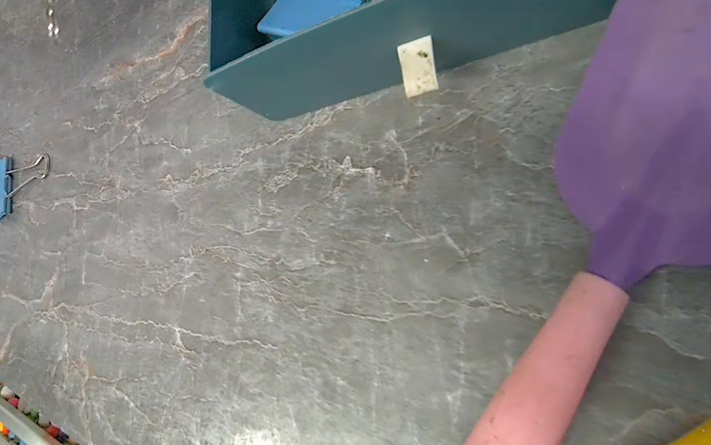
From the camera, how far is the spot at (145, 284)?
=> around 12.4 inches
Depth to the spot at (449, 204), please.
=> around 10.1 inches
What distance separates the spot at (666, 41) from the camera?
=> around 8.6 inches
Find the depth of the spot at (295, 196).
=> around 11.2 inches
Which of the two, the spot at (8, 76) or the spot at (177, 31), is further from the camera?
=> the spot at (8, 76)
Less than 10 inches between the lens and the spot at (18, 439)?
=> no
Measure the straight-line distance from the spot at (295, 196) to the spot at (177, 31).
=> around 6.0 inches
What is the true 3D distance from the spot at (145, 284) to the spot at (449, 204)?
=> around 7.4 inches
